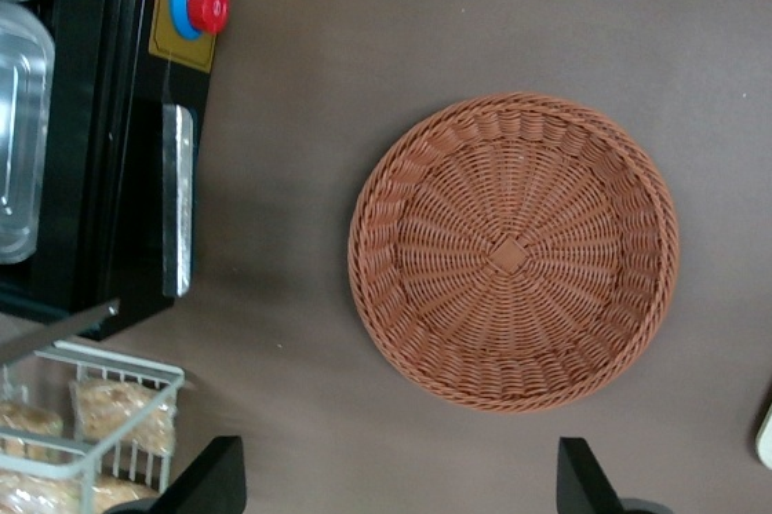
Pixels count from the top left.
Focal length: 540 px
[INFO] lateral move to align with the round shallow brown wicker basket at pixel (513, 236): Right by 8.0 cm
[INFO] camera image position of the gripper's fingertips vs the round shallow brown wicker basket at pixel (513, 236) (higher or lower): Lower
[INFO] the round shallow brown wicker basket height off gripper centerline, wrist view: Up by 3.0 cm
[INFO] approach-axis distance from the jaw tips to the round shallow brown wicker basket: 36.0 cm
